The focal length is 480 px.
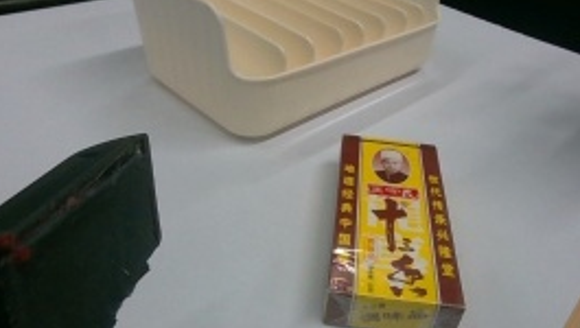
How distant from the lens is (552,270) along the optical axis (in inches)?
9.60

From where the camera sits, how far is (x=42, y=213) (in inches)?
2.50

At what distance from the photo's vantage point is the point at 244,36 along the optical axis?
316mm

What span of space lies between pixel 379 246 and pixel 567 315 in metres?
0.101

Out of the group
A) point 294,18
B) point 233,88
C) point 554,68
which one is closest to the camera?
point 233,88

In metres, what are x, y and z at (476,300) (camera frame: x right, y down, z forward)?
(0.091, 0.067, 0.228)

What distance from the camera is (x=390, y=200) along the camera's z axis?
24.5 cm

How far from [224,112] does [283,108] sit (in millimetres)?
38

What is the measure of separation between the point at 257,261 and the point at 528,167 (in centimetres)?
20.2

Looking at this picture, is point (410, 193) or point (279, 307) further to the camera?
point (410, 193)

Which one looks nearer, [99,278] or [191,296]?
[99,278]

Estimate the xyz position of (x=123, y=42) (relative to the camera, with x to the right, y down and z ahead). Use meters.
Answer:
(-0.143, -0.106, 0.427)

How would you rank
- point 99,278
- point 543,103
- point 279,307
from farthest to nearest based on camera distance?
point 543,103 → point 279,307 → point 99,278

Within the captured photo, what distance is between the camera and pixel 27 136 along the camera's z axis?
0.314 metres

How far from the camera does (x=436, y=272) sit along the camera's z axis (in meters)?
0.209

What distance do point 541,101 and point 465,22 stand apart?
7.23 inches

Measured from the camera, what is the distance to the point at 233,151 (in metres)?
0.311

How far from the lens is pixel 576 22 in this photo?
716mm

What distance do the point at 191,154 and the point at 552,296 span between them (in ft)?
0.727

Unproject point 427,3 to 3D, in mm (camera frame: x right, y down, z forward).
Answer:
(122, -142, 401)

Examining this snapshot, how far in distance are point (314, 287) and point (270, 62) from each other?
0.147 metres

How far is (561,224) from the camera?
0.273 m

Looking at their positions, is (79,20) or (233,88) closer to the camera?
(233,88)
